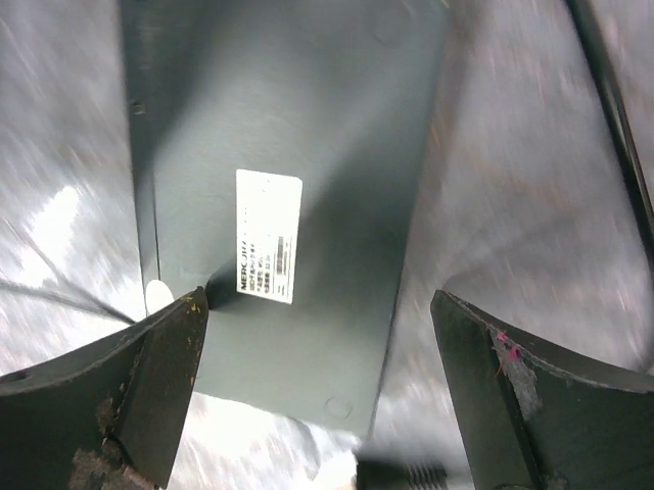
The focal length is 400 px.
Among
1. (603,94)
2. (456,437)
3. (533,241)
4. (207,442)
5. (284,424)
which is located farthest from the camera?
(207,442)

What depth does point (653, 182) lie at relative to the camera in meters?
0.126

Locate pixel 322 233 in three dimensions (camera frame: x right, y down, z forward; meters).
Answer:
(-0.001, -0.005, 0.153)

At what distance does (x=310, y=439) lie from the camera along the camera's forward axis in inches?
7.97

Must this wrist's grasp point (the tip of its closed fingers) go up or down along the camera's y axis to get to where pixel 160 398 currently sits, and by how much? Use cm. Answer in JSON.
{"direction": "down", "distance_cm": 2.0}

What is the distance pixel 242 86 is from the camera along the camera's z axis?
143mm

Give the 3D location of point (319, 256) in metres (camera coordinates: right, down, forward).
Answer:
(-0.002, 0.004, 0.157)

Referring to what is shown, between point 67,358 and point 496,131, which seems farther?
point 496,131

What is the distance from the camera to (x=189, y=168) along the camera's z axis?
160mm

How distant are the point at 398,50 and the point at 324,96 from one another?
28mm

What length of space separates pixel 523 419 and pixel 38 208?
220mm

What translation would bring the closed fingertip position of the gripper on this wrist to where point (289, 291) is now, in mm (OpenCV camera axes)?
(-13, -2, 18)

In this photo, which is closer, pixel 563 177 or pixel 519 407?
pixel 519 407

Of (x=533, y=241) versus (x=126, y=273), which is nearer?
(x=533, y=241)

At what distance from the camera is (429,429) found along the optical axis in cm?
18.2

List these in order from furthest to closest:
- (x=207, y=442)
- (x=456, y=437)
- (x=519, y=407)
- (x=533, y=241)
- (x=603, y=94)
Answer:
(x=207, y=442)
(x=456, y=437)
(x=533, y=241)
(x=603, y=94)
(x=519, y=407)

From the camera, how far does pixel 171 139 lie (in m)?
0.158

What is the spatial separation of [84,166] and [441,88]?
15.5 centimetres

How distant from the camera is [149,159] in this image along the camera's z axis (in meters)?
0.165

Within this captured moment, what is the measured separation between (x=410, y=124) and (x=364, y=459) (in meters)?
0.161

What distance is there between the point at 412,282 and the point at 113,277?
0.144m

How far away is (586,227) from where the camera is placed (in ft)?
0.444

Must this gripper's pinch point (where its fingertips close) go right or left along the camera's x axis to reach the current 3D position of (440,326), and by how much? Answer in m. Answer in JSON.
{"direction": "right", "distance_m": 0.043}

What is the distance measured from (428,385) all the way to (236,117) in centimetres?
13.6

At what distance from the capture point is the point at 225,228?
164 millimetres

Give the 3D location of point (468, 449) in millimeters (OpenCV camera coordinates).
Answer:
(42, 60, 117)

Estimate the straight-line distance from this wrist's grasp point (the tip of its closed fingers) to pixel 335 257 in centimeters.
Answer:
1.9
